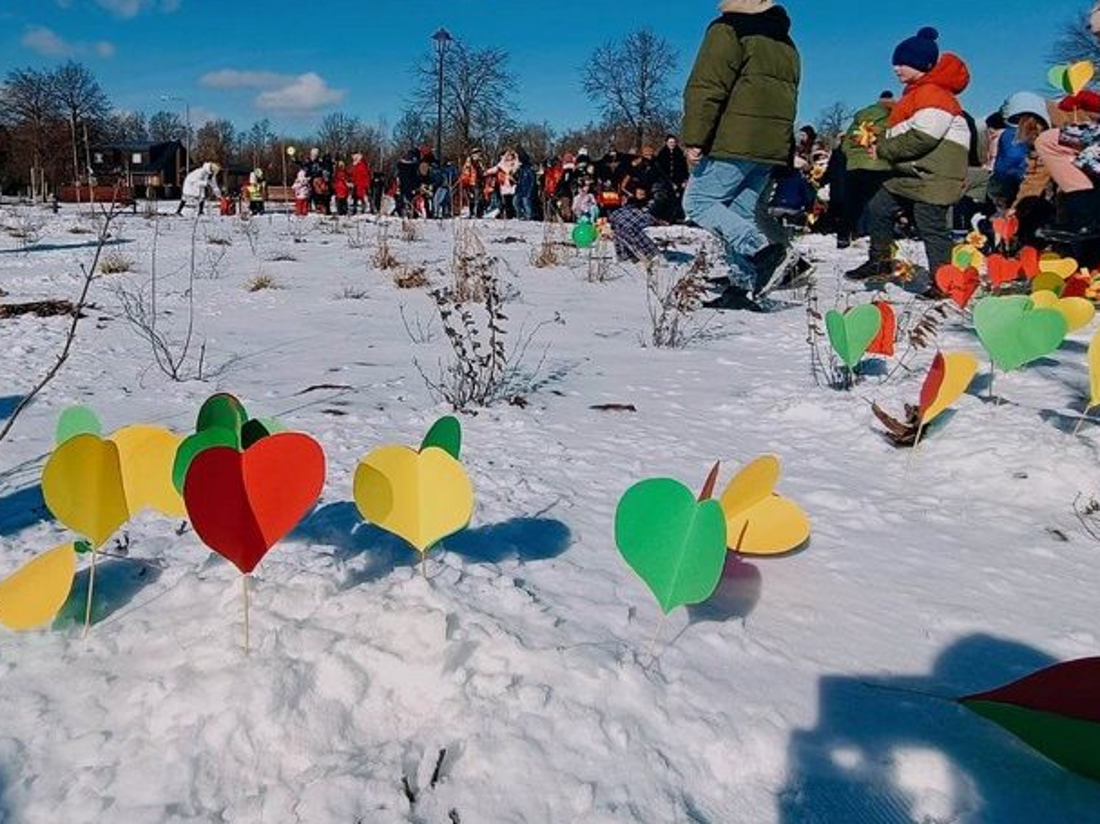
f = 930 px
How long would a straight line from the point at x=1062, y=719 to the yellow paper heart at x=414, y=493 be?
A) 87 cm B) 61 cm C) 43 cm D) 125 cm
B

How far is the yellow paper heart at x=414, y=493 from me, looking through this camera?
A) 161 cm B) 103 cm
B

What's the z-distance of the point at x=1062, y=719 from the camera?
A) 153 cm B) 107 cm C) 52 cm D) 74 cm
D

Quick check: how far is the paper heart on stick at x=254, y=495 from the point at x=665, y=540?
A) 21 cm B) 59 cm C) 42 cm D) 30 cm
C

Give me the depth of the point at x=376, y=486.
A) 179 cm B) 102 cm C) 58 cm
B

I want to know how far the paper heart on stick at x=254, y=495 is from the camera.
A) 185 cm B) 92 cm
B

